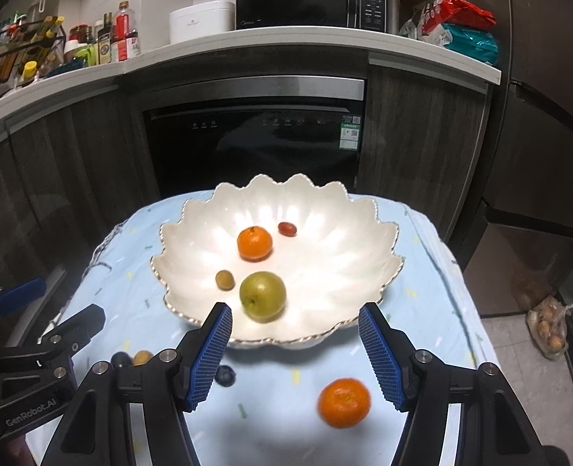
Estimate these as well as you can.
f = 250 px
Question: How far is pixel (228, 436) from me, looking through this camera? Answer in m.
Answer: 0.155 m or so.

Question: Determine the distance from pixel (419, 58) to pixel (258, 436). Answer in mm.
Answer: That's roughly 659 mm.

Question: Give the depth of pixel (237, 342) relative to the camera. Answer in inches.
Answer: Pixel (237, 342) sits about 6.6 in away.

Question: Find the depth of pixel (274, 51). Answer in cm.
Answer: Around 44.1 cm.

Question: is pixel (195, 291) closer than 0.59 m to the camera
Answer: yes

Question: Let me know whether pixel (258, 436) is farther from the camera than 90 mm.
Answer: yes

